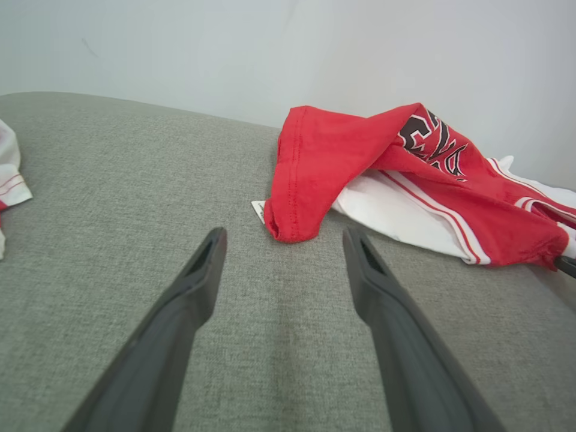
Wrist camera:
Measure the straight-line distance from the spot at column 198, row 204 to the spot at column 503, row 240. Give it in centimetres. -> It's about 22.5 cm.
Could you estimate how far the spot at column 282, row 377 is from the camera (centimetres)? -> Roughly 13.3 cm.
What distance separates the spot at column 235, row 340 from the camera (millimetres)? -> Estimated at 139 mm.
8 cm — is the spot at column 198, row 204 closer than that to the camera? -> nope
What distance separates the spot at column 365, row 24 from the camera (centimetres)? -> Approximately 43.8 cm.
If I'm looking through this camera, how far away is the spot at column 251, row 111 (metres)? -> Roughly 0.503 m from the viewpoint.
